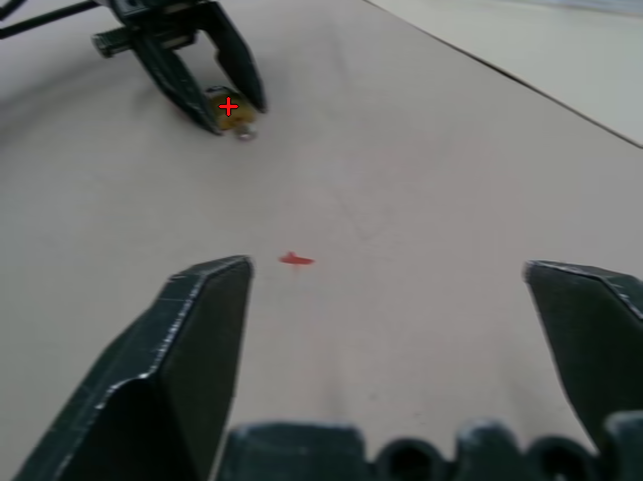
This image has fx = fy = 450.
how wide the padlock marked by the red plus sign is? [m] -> ~0.025 m
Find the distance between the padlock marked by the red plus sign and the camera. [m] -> ~0.282 m
